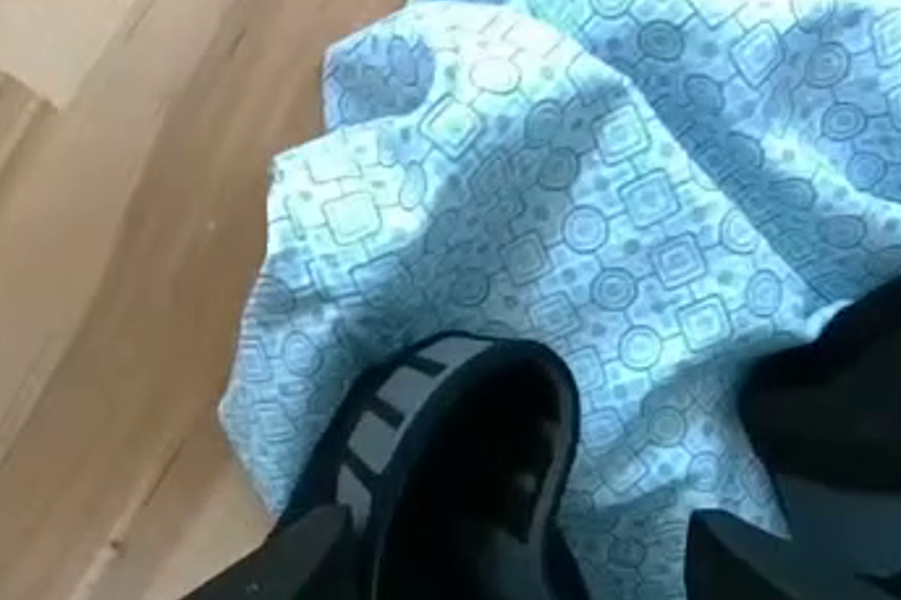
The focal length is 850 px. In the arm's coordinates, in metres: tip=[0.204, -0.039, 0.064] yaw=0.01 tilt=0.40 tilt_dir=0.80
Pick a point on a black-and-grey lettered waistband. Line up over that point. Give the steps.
Black-and-grey lettered waistband: at (462, 520)
Spot straight below the gripper: (460, 519)
Offset right in the image ~ 0.001 m
Offset up in the image ~ 0.000 m
Image right, in the arm's axes = (cos(yaw), sin(yaw)) = (cos(0.01), sin(0.01)) = (1.000, 0.010)
Image up, in the arm's axes = (-sin(yaw), cos(yaw)) = (-0.010, 1.000)
Move = offset right * image right + offset up * image up = 0.001 * (1.000, 0.010) + 0.000 * (-0.010, 1.000) = (0.001, 0.000) m
New position = tip + move = (0.204, -0.039) + (0.001, 0.000) = (0.205, -0.039) m
Distance to move = sqrt(0.001**2 + 0.000**2) = 0.001 m
Lined up before moving (within 0.02 m)? 0.001 < 0.02, so yes
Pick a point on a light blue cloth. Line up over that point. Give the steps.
Light blue cloth: at (698, 218)
Spot straight below the gripper: (460, 519)
Offset right in the image ~ 0.035 m
Offset up in the image ~ 0.048 m
Image right, in the arm's axes = (cos(yaw), sin(yaw)) = (cos(0.01), sin(0.01)) = (1.000, 0.010)
Image up, in the arm's axes = (-sin(yaw), cos(yaw)) = (-0.010, 1.000)
Move = offset right * image right + offset up * image up = 0.035 * (1.000, 0.010) + 0.048 * (-0.010, 1.000) = (0.035, 0.048) m
New position = tip + move = (0.204, -0.039) + (0.035, 0.048) = (0.239, 0.009) m
Distance to move = sqrt(0.035**2 + 0.048**2) = 0.059 m
Lined up before moving (within 0.02 m)? 0.059 >= 0.02, so no
